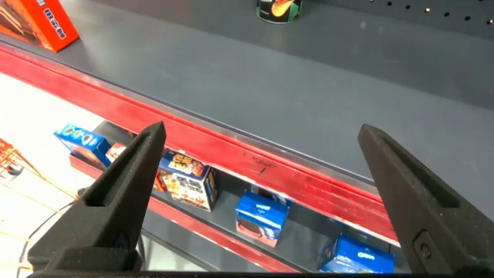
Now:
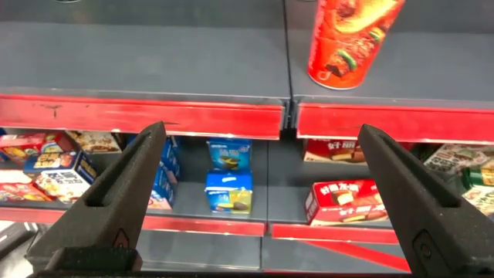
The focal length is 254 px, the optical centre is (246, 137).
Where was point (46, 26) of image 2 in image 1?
[254, 53]
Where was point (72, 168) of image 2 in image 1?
[202, 180]
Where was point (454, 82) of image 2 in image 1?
out of view
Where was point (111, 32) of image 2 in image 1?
[325, 79]
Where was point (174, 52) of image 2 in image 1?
[410, 130]
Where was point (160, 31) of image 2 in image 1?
[385, 92]
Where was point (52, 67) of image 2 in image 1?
[267, 112]
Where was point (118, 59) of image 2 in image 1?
[341, 121]
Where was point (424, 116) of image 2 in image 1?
out of view
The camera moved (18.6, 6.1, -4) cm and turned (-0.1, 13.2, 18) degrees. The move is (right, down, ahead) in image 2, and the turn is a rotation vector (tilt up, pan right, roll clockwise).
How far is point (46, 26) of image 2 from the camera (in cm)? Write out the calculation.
Same point in image 1: (254, 53)
Lens distortion: small
Without the rotation = (254, 53) rotated by (0.1, -13.2, -18) degrees = (168, 61)
Shift in x = 168 - 46 = 122 px
Pixels from centre = 168 - 246 = -78 px
Depth = (focal length * move right - pixels from centre * move ahead) / shift = (254 * 18.6 - (-78) * (-4)) / 122 = (4724.4 - 312) / 122 = 4412.4 / 122 = 36.2 cm
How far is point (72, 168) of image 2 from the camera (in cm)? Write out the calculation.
Same point in image 1: (202, 180)
Lens distortion: small
Without the rotation = (202, 180) rotated by (0.1, -13.2, -18) degrees = (156, 204)
Shift in x = 156 - 72 = 84 px
Pixels from centre = 156 - 246 = -90 px
Depth = (focal length * move right - pixels from centre * move ahead) / shift = (254 * 18.6 - (-90) * (-4)) / 84 = (4724.4 - 360) / 84 = 4364.4 / 84 = 52.0 cm
